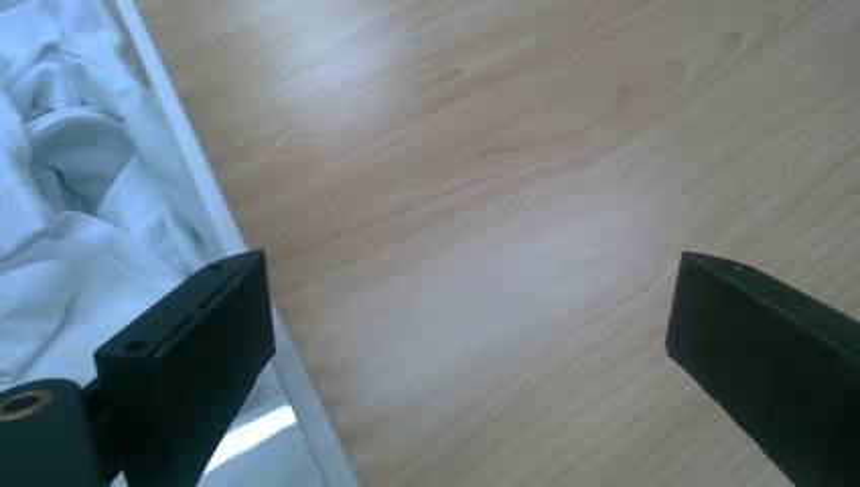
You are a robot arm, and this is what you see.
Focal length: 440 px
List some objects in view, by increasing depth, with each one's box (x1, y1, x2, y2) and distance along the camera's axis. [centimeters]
1. white plastic box: [108, 0, 357, 487]; 16.3 cm
2. white cloth: [0, 0, 221, 390]; 16.5 cm

